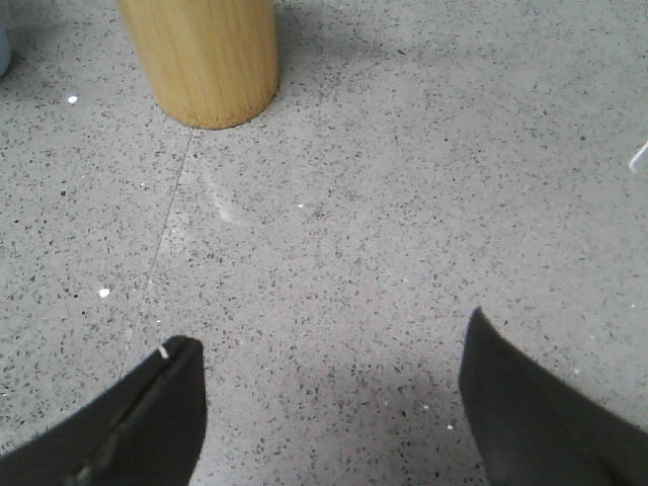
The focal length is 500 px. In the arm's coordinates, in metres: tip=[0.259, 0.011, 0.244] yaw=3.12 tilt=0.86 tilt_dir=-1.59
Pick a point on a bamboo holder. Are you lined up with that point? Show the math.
Bamboo holder: at (206, 51)
Where the gripper would land if it went straight down: (334, 435)
Error right in the image ~ -0.061 m
Error up in the image ~ 0.172 m
Image right, in the arm's axes = (cos(yaw), sin(yaw)) = (cos(3.12), sin(3.12)) = (-1.000, 0.022)
Image up, in the arm's axes = (-sin(yaw), cos(yaw)) = (-0.022, -1.000)
Move = error right * image right + error up * image up = -0.061 * (-1.000, 0.022) + 0.172 * (-0.022, -1.000) = (0.057, -0.173) m
New position = tip + move = (0.259, 0.011) + (0.057, -0.173) = (0.316, -0.162) m
Length of the move = sqrt(0.057**2 + (-0.173)**2) = 0.182 m
Lined up (within 0.02 m)? 0.182 >= 0.02, so no
